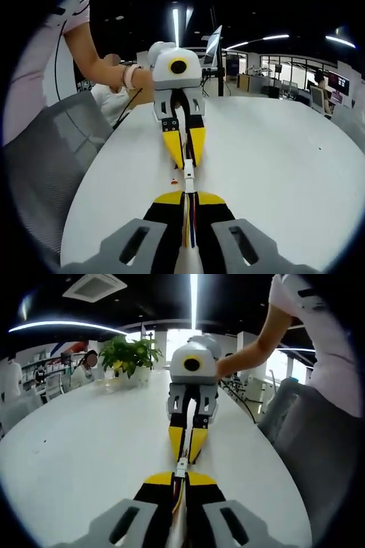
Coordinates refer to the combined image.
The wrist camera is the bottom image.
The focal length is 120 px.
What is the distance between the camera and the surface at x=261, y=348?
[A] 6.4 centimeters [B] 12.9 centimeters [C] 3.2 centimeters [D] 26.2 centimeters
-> [D] 26.2 centimeters
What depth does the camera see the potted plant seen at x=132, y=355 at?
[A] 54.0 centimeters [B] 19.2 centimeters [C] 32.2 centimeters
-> [A] 54.0 centimeters
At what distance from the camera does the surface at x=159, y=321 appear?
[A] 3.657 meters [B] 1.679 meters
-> [A] 3.657 meters
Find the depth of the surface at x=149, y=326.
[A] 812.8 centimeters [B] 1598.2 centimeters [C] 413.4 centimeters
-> [C] 413.4 centimeters
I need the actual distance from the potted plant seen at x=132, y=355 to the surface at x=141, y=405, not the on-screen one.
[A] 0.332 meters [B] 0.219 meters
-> [A] 0.332 meters
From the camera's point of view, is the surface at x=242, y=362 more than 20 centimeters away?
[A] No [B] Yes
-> [B] Yes
